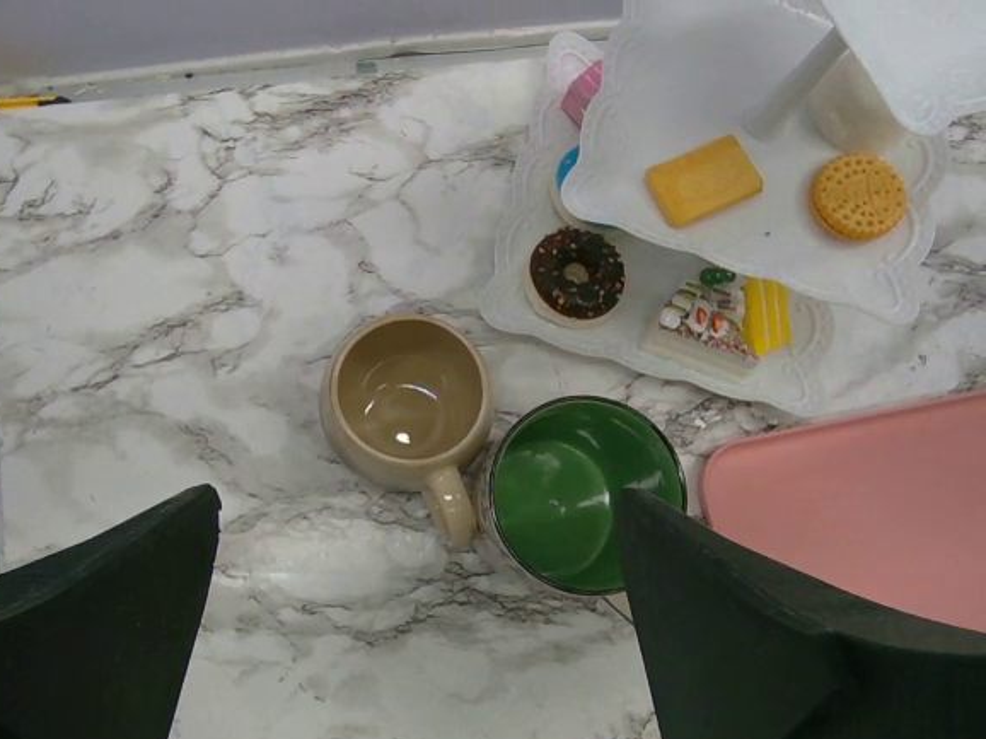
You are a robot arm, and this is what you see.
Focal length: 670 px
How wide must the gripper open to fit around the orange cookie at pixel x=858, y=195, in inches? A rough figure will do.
Roughly 2 in.
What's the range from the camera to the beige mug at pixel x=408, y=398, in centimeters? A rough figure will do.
Roughly 43 cm.
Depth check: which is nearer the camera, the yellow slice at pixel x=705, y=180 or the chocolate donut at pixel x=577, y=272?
The yellow slice.
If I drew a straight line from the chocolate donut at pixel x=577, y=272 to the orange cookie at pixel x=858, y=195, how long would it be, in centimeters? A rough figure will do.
Roughly 17 cm.
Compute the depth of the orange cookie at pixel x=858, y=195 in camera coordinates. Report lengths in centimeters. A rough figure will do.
Roughly 35 cm.
